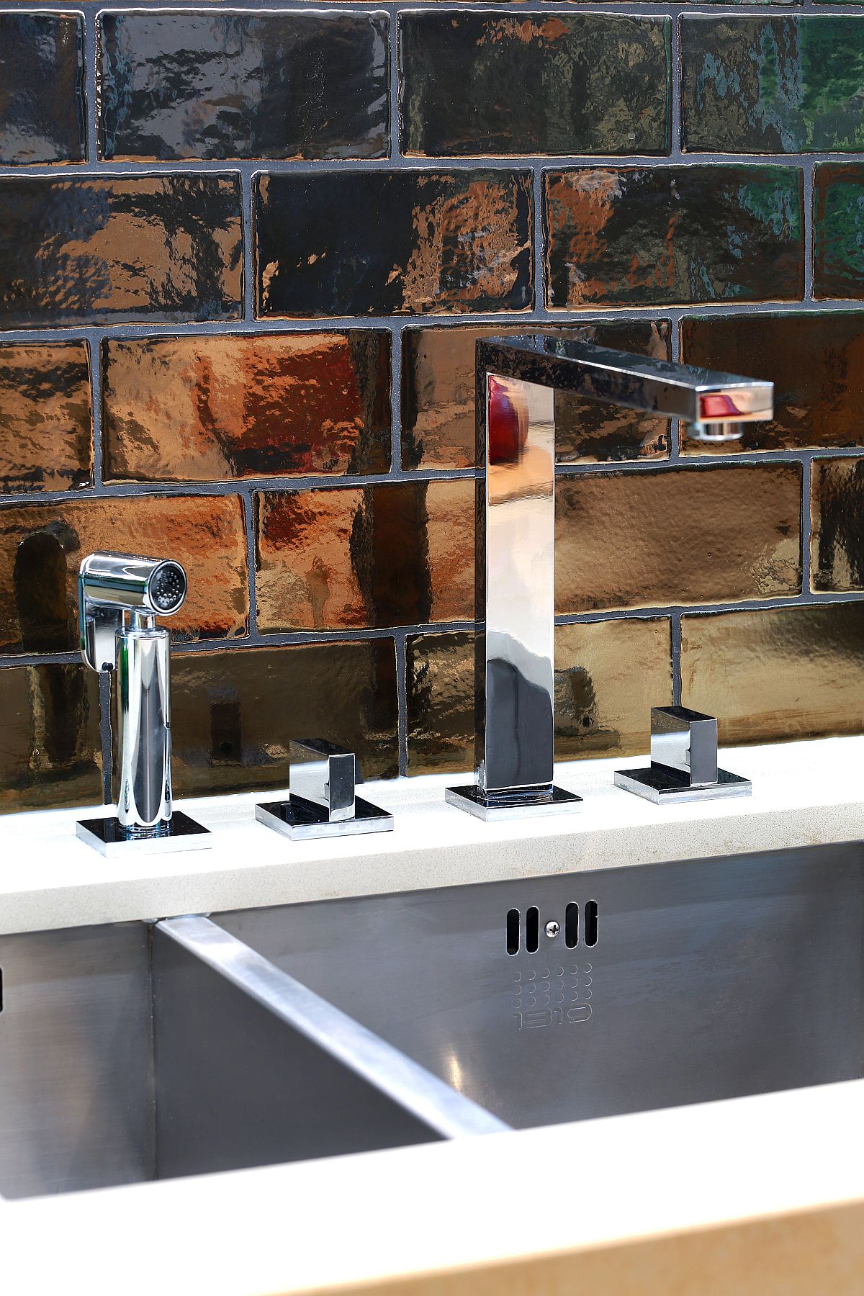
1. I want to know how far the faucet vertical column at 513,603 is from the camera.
In this image, the depth of the faucet vertical column at 513,603 is roughly 5 ft.
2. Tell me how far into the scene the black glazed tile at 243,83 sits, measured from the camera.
The scene depth at the black glazed tile at 243,83 is 5 ft.
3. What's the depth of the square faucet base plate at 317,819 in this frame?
The square faucet base plate at 317,819 sits 5 ft from the camera.
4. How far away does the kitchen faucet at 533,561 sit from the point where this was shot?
Measured from the camera, the kitchen faucet at 533,561 is 5 ft away.
